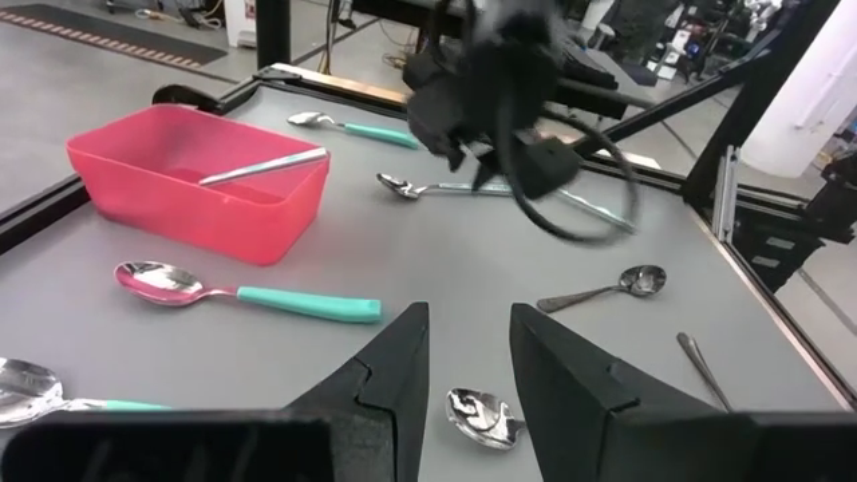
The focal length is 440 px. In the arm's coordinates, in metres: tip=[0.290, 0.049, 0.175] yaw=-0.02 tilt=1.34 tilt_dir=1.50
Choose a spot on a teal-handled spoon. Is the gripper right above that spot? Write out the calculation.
Teal-handled spoon: at (31, 386)
Where the gripper would land: below the picture
Offset right in the picture ≈ -0.201 m
Offset up in the picture ≈ 0.073 m
Picture right, in the arm's axes = (cos(yaw), sin(yaw)) = (cos(-0.02), sin(-0.02)) = (1.000, -0.020)
Picture up, in the arm's axes = (-sin(yaw), cos(yaw)) = (0.020, 1.000)
Move = offset right × picture right + offset up × picture up = -0.201 × (1.000, -0.020) + 0.073 × (0.020, 1.000) = (-0.200, 0.077) m
New position = tip + move = (0.290, 0.049) + (-0.200, 0.077) = (0.090, 0.126) m
Length of the move = √((-0.200)² + 0.077²) = 0.214 m
Lined up (within 0.02 m)? 0.214 ≥ 0.02, so no
